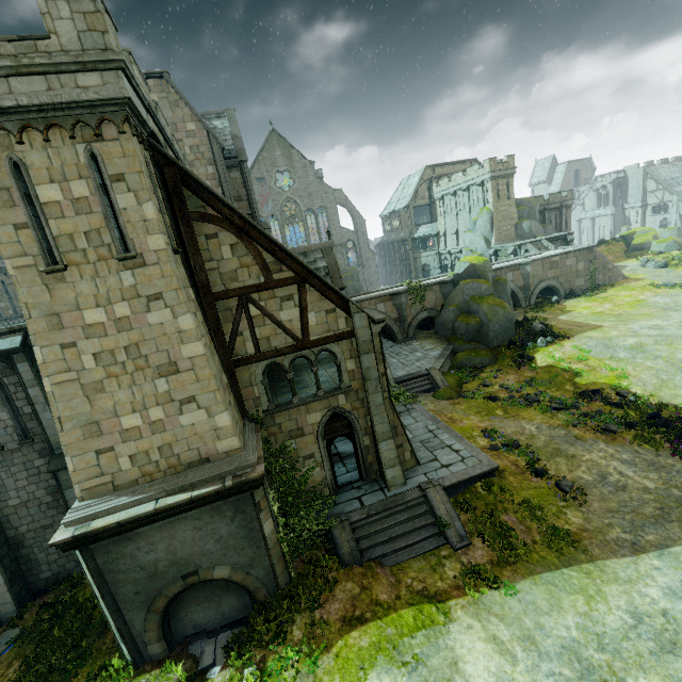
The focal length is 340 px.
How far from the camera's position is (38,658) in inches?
412

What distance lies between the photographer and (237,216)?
36.2 feet

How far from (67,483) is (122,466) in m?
5.59

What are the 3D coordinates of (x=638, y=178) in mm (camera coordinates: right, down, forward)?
(57701, -31483, 66062)

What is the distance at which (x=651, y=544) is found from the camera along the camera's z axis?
35.7 ft

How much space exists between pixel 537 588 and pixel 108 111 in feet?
56.2

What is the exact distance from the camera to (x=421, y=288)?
3250 centimetres

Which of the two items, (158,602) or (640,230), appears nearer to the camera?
(158,602)

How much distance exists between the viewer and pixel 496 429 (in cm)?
1827

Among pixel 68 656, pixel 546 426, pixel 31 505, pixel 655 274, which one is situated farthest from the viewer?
pixel 655 274

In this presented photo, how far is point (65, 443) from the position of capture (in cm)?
882

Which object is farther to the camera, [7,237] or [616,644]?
[616,644]

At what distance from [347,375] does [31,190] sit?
10366 millimetres

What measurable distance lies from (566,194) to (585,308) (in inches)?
1124

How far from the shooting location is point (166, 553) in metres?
9.58

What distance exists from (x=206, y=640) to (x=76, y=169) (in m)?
13.8

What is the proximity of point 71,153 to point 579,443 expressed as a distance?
21258mm

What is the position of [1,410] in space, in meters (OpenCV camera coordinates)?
(-12.17, 2.50, 12.23)

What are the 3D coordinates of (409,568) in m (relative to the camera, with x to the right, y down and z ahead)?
(2.32, 7.68, 11.51)

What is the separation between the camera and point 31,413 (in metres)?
12.5

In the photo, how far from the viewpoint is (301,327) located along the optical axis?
1237 centimetres

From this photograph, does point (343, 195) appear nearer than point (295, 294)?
No

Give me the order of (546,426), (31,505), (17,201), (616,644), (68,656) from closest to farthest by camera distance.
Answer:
(17,201) < (616,644) < (68,656) < (31,505) < (546,426)
